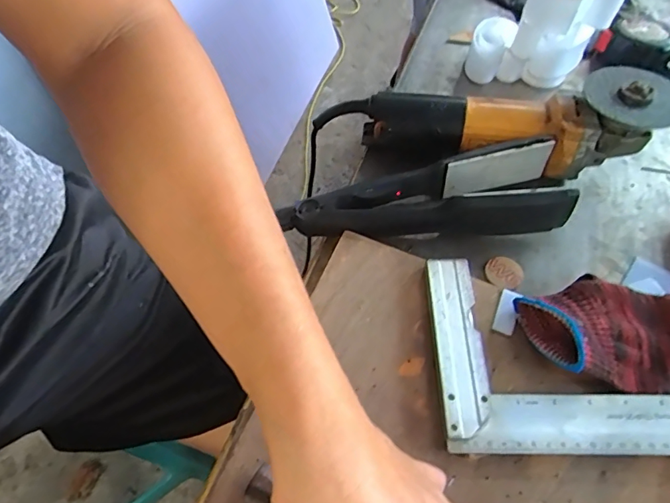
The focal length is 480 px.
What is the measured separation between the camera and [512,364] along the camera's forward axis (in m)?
0.374

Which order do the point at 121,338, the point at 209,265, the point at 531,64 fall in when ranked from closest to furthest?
the point at 209,265, the point at 121,338, the point at 531,64

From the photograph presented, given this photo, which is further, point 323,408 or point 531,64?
point 531,64

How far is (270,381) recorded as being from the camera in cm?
21.1

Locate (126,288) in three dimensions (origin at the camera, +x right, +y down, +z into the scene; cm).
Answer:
(-18.4, 3.2, 42.3)

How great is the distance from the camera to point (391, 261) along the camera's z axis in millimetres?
414

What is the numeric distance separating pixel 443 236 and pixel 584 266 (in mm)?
134

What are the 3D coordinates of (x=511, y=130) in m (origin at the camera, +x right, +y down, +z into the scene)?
(0.167, -0.115, 0.456)

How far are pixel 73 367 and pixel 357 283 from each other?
0.246 m

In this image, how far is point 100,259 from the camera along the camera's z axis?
0.412 m

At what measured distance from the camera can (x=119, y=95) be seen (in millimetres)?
240

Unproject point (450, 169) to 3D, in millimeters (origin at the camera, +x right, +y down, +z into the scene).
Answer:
(108, -76, 448)

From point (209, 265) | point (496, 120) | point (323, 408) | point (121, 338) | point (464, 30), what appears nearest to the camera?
point (323, 408)

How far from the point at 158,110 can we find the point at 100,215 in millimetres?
249

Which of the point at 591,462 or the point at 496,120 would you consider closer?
the point at 591,462

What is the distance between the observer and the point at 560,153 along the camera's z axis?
1.511ft

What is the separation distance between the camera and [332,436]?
0.207m

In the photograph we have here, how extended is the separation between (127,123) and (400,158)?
12.99 inches

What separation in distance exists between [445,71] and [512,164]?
0.667 feet

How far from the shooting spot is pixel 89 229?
0.422 metres

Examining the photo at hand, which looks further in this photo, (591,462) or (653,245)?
(653,245)

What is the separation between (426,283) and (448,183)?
11.7 cm

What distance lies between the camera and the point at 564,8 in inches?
19.01
